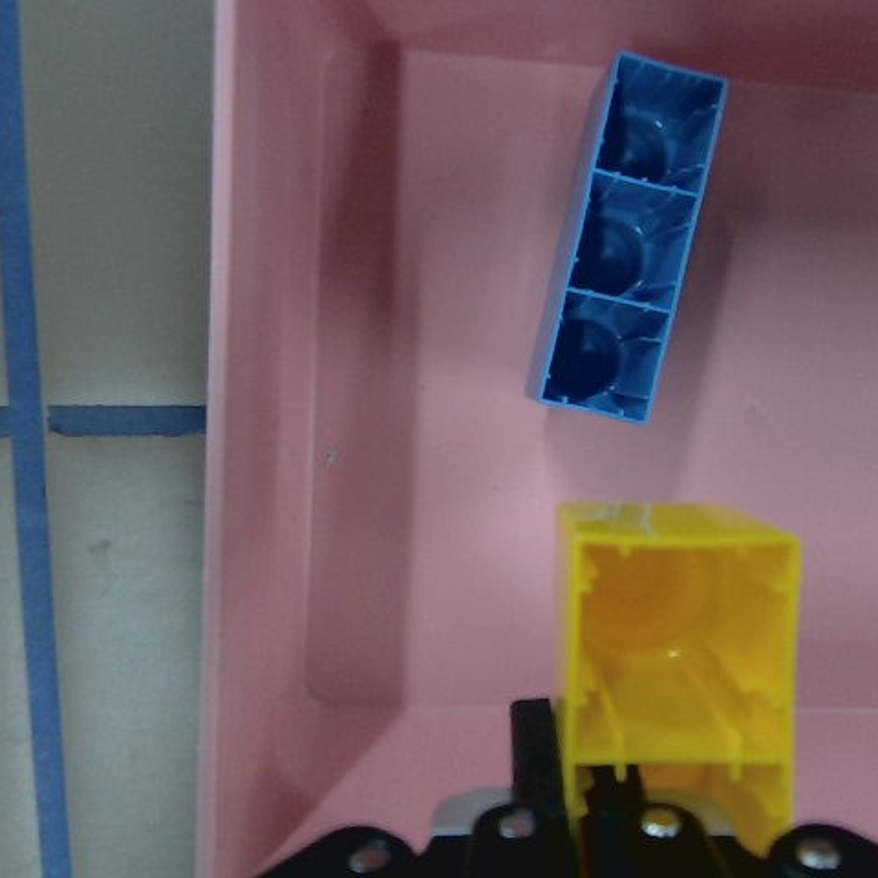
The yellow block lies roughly 1.4 in from the fingertips.
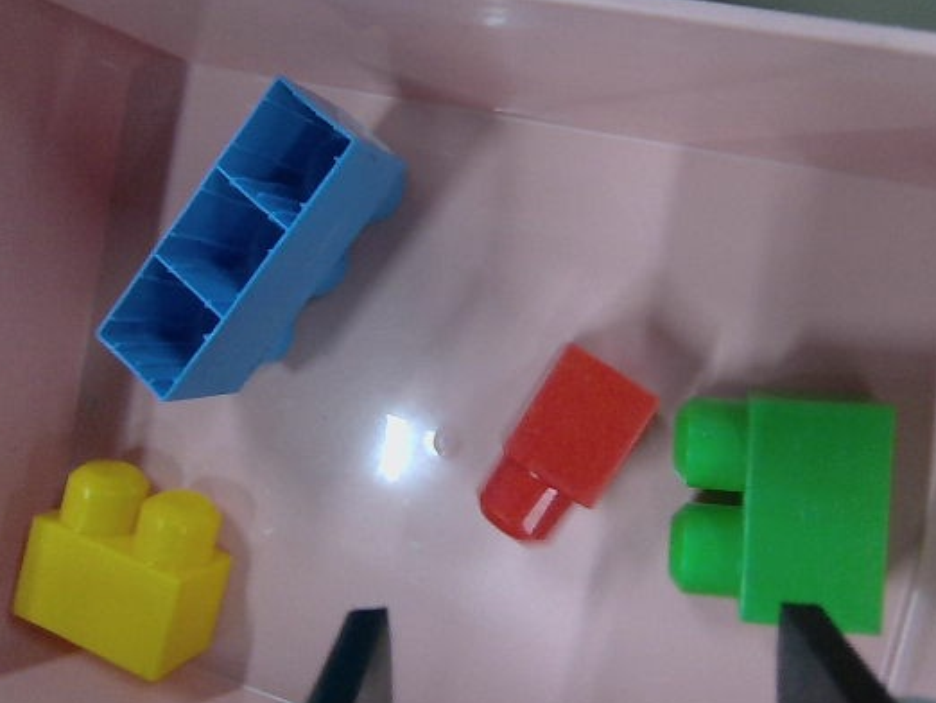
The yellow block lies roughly 7.5 in from the fingertips.
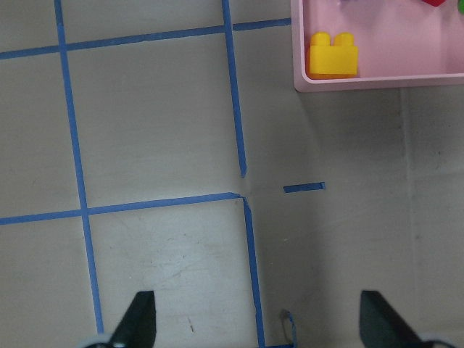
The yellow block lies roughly 14.7 in from the fingertips.
